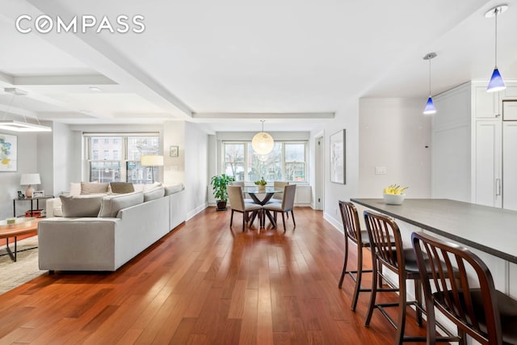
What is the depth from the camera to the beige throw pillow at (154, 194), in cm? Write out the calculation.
Opposite edges: (143, 197), (164, 191)
True size across the view ≈ 35.6 cm
Size in the image = sqrt((164 - 143)^2 + (197 - 191)^2) = 22 px
Focal length ≈ 250 px
Distance from the camera = focal length * true size / size in the image = 250 * 35.6 / 22 = 404.5 cm
